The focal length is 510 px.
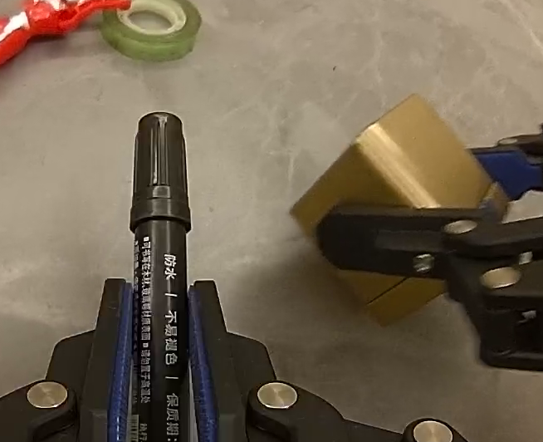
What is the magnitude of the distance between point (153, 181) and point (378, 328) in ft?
0.344

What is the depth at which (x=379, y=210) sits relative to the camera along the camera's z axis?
13.8 cm

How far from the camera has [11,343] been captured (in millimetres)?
137

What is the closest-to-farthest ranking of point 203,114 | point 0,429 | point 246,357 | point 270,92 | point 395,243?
point 0,429 → point 246,357 → point 395,243 → point 203,114 → point 270,92

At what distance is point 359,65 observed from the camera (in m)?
0.269

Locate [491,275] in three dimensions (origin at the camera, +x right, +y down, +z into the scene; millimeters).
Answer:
(47, 12, 101)

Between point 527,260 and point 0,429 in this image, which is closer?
point 0,429

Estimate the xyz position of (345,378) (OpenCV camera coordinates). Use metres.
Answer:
(0.027, 0.054, 0.172)

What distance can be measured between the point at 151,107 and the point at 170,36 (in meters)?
0.039

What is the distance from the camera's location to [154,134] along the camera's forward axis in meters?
0.135

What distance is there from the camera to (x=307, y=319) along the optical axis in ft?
0.586

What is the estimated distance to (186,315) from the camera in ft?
0.368

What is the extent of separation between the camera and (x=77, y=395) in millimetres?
78

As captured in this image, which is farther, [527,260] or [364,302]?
[364,302]

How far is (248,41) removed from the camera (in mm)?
248

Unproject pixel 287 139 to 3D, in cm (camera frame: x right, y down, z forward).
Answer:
(0.7, -3.4, 22.0)

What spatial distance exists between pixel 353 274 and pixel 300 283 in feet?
0.070

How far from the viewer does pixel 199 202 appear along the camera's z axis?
0.188 m

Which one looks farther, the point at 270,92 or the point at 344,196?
the point at 270,92

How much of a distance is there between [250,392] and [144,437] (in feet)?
0.103

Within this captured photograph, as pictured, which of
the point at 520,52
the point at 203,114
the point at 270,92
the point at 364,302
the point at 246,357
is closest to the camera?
the point at 246,357

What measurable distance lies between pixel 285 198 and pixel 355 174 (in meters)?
0.061

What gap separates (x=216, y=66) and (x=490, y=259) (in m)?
0.162
